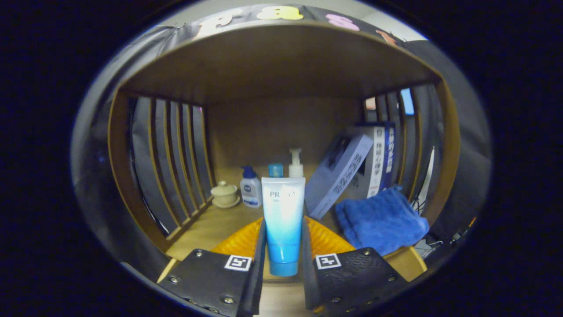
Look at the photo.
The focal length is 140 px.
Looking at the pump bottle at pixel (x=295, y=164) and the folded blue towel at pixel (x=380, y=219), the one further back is the pump bottle.
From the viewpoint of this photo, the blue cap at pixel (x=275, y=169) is 36.8 centimetres away.
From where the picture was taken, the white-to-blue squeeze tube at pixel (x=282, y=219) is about 12.4 centimetres away.
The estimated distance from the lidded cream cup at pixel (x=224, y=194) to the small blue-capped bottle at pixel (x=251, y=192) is 7.9 centimetres.
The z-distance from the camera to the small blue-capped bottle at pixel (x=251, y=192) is 37.7 centimetres.
